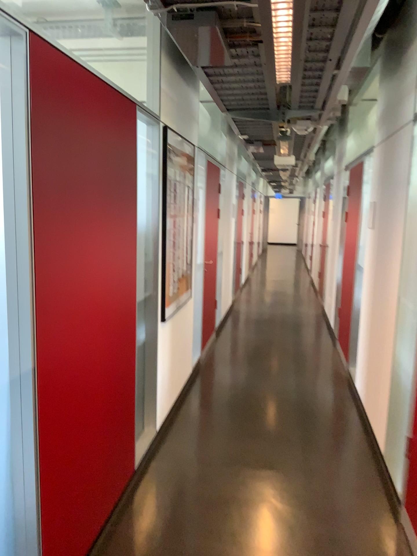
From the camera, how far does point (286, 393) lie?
4.08 m

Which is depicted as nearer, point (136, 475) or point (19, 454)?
point (19, 454)

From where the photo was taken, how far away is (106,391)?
229 centimetres

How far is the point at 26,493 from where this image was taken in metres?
1.63

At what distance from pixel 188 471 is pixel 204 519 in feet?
1.43

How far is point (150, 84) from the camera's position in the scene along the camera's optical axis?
277 centimetres

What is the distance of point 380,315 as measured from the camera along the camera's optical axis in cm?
304

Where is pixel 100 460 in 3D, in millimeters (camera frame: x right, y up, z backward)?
(-520, -910, -2232)

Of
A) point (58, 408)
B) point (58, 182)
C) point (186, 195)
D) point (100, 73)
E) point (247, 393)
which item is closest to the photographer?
point (58, 182)

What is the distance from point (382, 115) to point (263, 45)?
4.94 feet

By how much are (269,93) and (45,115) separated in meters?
1.63

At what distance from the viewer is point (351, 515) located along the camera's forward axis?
8.17 feet

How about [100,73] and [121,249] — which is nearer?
[100,73]

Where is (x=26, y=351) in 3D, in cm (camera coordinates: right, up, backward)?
(-62, -27, -158)

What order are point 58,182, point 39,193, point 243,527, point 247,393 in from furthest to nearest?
point 247,393 > point 243,527 > point 58,182 > point 39,193

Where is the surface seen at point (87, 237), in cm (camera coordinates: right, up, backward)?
(-50, 15, -192)

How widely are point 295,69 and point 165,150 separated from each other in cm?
119

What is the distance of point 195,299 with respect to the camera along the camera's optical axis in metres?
4.57

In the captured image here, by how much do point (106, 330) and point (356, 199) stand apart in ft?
9.73

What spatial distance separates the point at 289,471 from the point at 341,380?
168 cm

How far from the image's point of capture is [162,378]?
3.39 metres

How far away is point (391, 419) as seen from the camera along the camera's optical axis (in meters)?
2.65

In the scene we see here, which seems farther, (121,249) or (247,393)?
(247,393)
